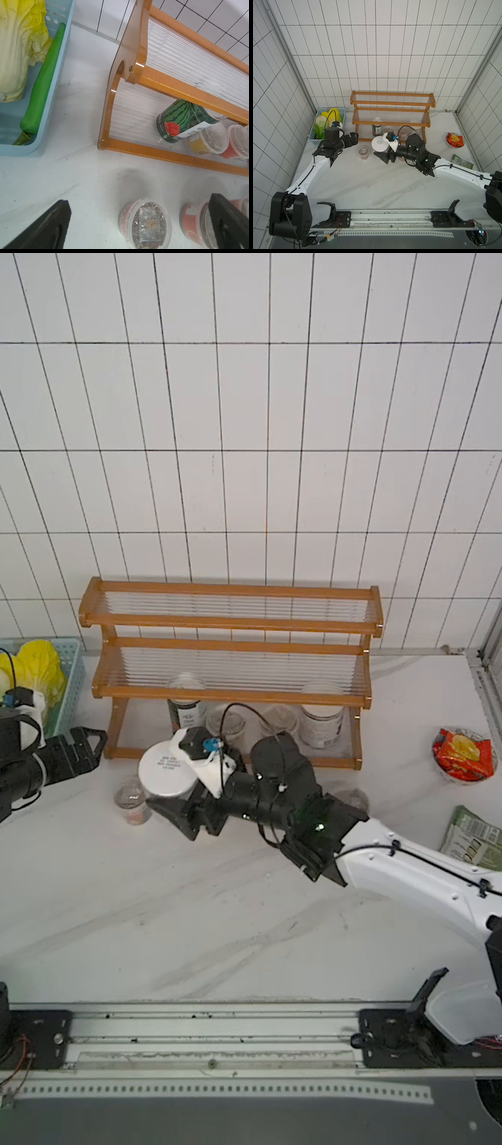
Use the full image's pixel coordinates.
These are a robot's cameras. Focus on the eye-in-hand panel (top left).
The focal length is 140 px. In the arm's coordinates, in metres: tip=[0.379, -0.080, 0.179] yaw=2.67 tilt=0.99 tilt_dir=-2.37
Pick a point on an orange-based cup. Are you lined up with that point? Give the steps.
Orange-based cup: at (207, 138)
Spot straight below the gripper: (86, 199)
Error right in the image ≈ 0.219 m
Error up in the image ≈ 0.105 m
Image right, in the arm's axes = (cos(yaw), sin(yaw)) = (cos(2.67), sin(2.67)) = (-0.891, 0.454)
Image up, in the arm's axes = (-sin(yaw), cos(yaw)) = (-0.454, -0.891)
Move = error right · image right + error up · image up = 0.219 · (-0.891, 0.454) + 0.105 · (-0.454, -0.891) = (-0.243, 0.006) m
New position = tip + move = (0.379, -0.080) + (-0.243, 0.006) = (0.136, -0.074) m
Length of the move = √((-0.243)² + 0.006²) = 0.243 m
Lined up (within 0.02 m)? 0.243 ≥ 0.02, so no
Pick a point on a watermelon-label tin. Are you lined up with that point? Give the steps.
Watermelon-label tin: at (182, 121)
Spot straight below the gripper: (86, 199)
Error right in the image ≈ 0.138 m
Error up in the image ≈ 0.117 m
Image right, in the arm's axes = (cos(yaw), sin(yaw)) = (cos(2.67), sin(2.67)) = (-0.891, 0.454)
Image up, in the arm's axes = (-sin(yaw), cos(yaw)) = (-0.454, -0.891)
Move = error right · image right + error up · image up = 0.138 · (-0.891, 0.454) + 0.117 · (-0.454, -0.891) = (-0.176, -0.042) m
New position = tip + move = (0.379, -0.080) + (-0.176, -0.042) = (0.203, -0.122) m
Length of the move = √((-0.176)² + (-0.042)²) = 0.181 m
Lined up (within 0.02 m)? 0.181 ≥ 0.02, so no
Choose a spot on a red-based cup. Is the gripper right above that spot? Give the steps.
Red-based cup: at (238, 142)
Spot straight below the gripper: (86, 199)
Error right in the image ≈ 0.318 m
Error up in the image ≈ 0.108 m
Image right, in the arm's axes = (cos(yaw), sin(yaw)) = (cos(2.67), sin(2.67)) = (-0.891, 0.454)
Image up, in the arm's axes = (-sin(yaw), cos(yaw)) = (-0.454, -0.891)
Move = error right · image right + error up · image up = 0.318 · (-0.891, 0.454) + 0.108 · (-0.454, -0.891) = (-0.332, 0.048) m
New position = tip + move = (0.379, -0.080) + (-0.332, 0.048) = (0.047, -0.032) m
Length of the move = √((-0.332)² + 0.048²) = 0.335 m
Lined up (within 0.02 m)? 0.335 ≥ 0.02, so no
